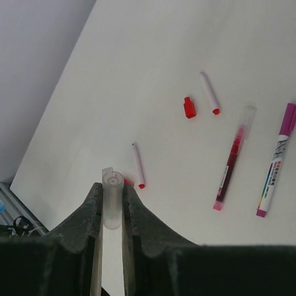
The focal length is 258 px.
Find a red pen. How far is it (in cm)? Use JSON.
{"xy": [232, 158], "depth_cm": 33.2}
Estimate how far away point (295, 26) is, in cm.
33.5
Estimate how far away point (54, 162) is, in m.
0.61
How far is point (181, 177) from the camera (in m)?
0.38
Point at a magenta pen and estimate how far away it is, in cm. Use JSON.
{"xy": [277, 158], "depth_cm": 29.7}
